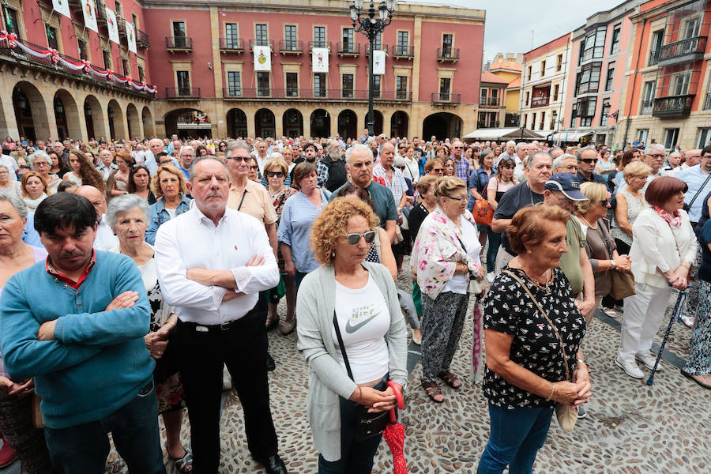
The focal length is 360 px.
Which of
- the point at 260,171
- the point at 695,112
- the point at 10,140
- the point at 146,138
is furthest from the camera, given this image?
the point at 146,138

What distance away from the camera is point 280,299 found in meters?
4.68

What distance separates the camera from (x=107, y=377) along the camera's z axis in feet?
5.56

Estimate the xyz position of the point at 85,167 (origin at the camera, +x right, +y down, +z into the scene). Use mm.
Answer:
(-3695, -947, 4969)

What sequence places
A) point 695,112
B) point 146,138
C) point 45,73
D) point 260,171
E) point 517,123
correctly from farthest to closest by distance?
point 517,123 > point 146,138 > point 695,112 > point 45,73 > point 260,171

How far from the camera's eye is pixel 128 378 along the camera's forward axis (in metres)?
1.75

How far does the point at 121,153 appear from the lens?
5191mm

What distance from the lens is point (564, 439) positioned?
273cm

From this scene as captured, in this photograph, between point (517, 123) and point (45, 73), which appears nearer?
point (45, 73)

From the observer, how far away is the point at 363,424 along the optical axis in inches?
67.9

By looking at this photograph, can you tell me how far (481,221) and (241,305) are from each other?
4.30 m

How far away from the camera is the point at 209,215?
2.16 metres

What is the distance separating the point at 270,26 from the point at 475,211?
30.6m

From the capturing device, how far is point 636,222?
10.9 ft

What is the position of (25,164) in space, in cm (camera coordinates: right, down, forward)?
(-711, -156, 782)

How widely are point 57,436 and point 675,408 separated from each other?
4.31 m

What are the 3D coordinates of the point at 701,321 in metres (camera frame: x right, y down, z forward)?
(3.23, 0.79, 3.39)

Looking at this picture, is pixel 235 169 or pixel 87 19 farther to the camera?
pixel 87 19

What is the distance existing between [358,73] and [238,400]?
3244 cm

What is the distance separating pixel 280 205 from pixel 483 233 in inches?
151

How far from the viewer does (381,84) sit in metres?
31.7

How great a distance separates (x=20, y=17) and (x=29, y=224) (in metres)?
20.3

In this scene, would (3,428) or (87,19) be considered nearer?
(3,428)
